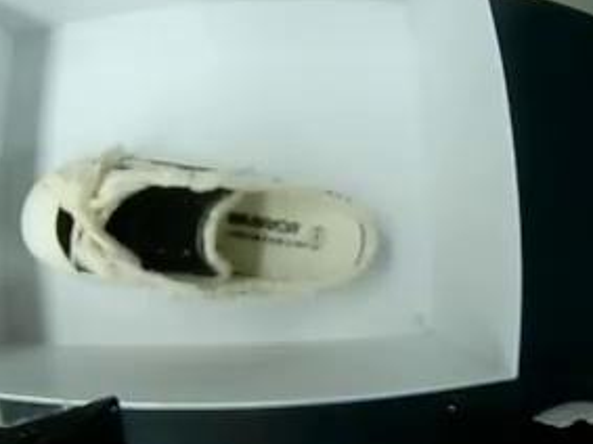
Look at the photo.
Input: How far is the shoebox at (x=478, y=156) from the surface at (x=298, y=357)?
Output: about 17.4 centimetres
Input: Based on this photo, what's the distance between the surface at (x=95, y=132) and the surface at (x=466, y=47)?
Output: about 29.1 centimetres
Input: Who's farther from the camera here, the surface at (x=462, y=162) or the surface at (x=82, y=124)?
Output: the surface at (x=82, y=124)
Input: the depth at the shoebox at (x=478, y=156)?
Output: about 24.9 centimetres
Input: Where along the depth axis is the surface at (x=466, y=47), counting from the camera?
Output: about 25.1 centimetres
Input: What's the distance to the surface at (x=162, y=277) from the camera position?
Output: about 25.6 centimetres
